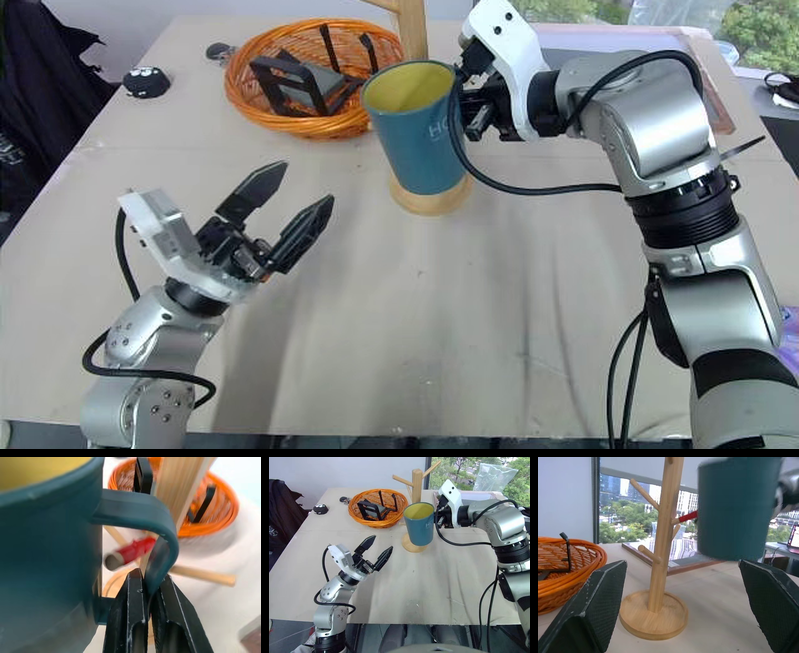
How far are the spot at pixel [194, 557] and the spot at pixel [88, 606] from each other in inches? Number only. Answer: 10.1
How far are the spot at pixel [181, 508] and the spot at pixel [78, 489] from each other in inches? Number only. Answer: 2.3
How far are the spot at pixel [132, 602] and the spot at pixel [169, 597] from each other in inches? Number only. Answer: 0.6
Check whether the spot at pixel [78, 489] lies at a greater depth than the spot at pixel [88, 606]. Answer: No.
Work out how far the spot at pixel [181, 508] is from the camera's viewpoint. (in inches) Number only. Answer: 3.4
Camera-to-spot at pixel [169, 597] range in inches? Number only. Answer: 2.6
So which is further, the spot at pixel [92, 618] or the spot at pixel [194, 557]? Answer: spot at pixel [194, 557]
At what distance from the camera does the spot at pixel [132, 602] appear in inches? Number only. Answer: 2.5
